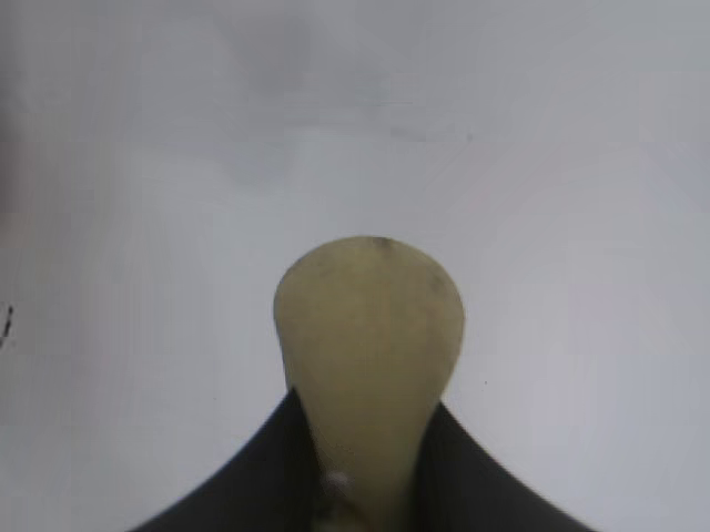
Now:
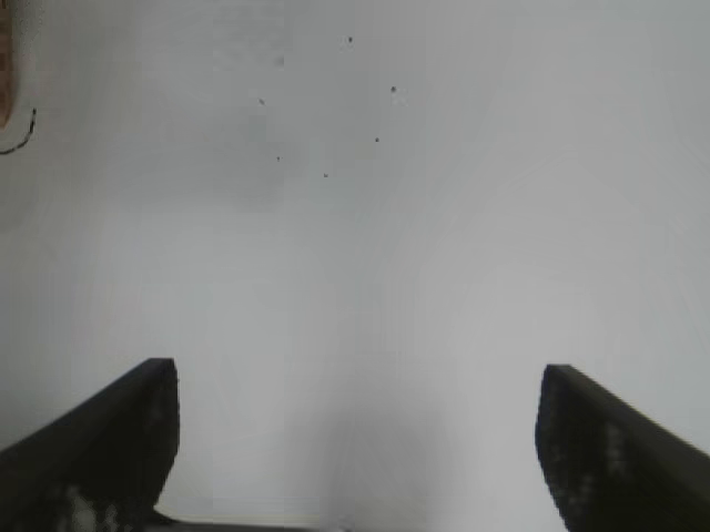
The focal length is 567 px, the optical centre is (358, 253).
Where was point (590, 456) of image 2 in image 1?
on the gripper
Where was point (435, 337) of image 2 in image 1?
out of view
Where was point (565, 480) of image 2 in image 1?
on the gripper
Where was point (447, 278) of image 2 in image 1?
out of view
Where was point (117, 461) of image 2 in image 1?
on the gripper
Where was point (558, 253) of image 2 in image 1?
out of view
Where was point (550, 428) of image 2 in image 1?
on the gripper
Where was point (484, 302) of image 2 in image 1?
out of view
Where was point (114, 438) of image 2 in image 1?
on the gripper
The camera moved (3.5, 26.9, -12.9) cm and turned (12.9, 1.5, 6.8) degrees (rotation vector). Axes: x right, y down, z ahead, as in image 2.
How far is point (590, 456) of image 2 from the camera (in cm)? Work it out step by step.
Same point in image 1: it moves with the camera, so can't triangulate
Depth: about 9.9 cm
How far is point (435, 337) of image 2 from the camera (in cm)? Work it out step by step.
Same point in image 1: out of view, so can't triangulate
Depth: about 35.3 cm
